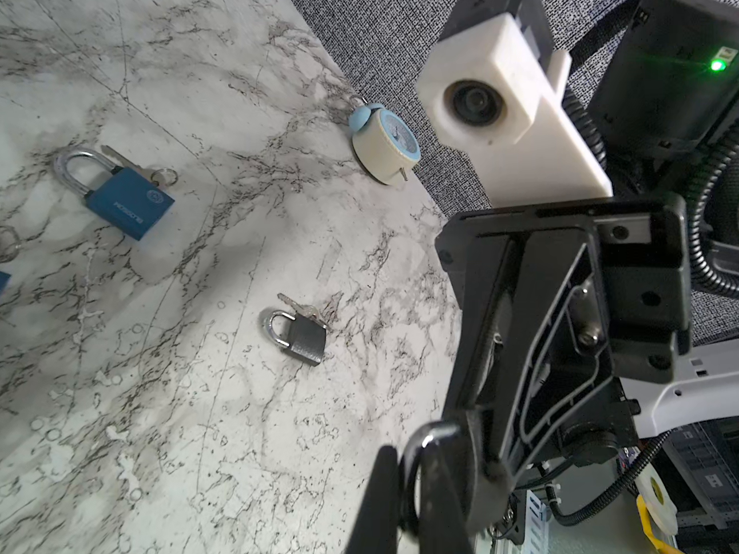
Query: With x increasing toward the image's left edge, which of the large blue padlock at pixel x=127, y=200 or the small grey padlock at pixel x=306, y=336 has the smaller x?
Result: the small grey padlock
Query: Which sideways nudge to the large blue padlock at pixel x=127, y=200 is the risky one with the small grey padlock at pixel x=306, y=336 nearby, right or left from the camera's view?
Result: right
